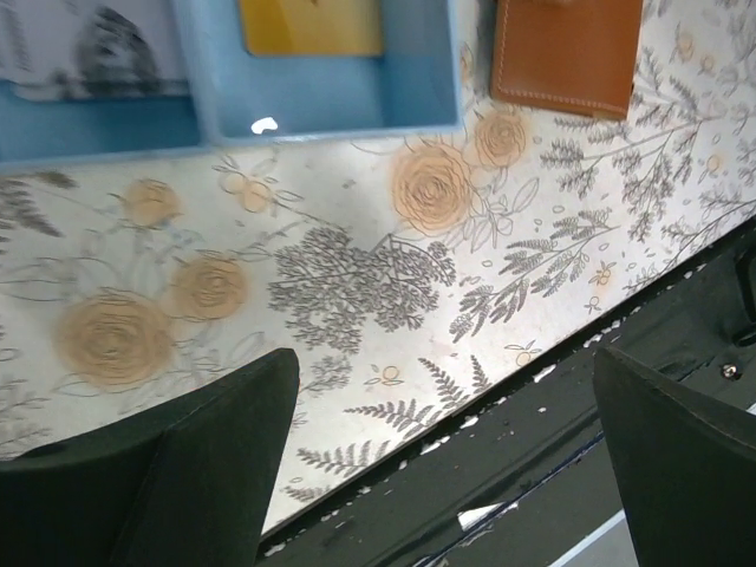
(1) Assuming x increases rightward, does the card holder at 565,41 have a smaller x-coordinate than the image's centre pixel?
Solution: no
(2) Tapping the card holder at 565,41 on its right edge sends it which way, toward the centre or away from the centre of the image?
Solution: toward the centre
